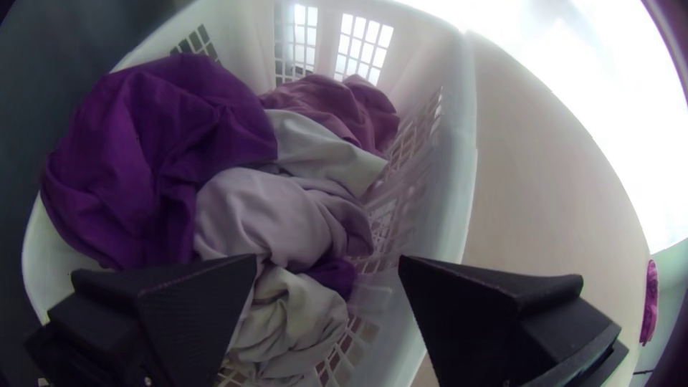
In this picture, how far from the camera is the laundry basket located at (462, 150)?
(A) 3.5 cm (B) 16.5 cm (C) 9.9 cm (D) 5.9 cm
B
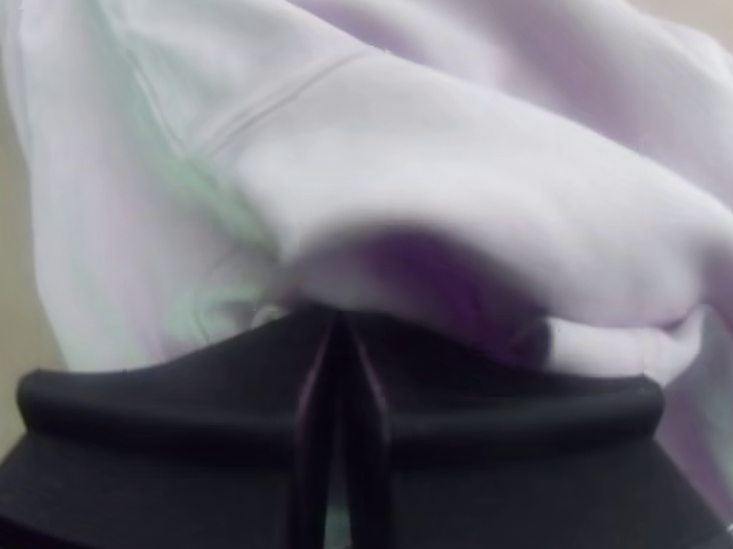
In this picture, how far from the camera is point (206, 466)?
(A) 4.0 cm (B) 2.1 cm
A
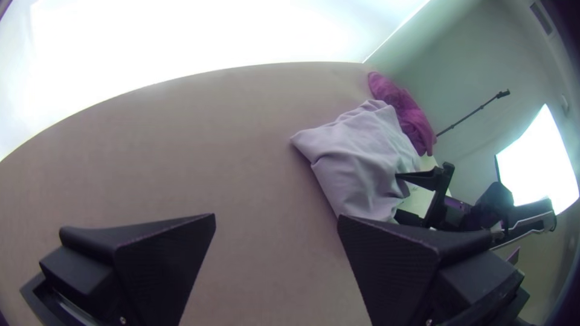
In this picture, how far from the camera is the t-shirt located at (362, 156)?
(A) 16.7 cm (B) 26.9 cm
B
